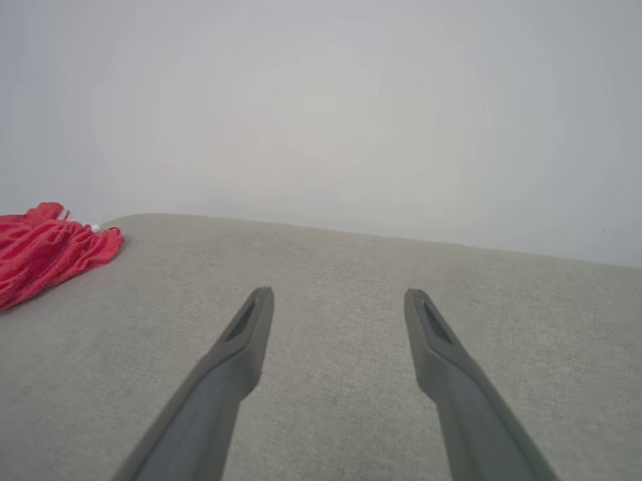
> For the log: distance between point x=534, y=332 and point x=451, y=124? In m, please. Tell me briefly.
The straight-line distance between point x=534, y=332 and point x=451, y=124 is 0.320 meters.
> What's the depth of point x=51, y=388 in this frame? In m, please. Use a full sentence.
The distance between the camera and point x=51, y=388 comes out to 0.288 meters.
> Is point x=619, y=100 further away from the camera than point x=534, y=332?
Yes
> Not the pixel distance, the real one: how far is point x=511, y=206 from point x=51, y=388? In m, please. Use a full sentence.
The segment joining point x=511, y=206 and point x=51, y=388 has a length of 0.589 meters.
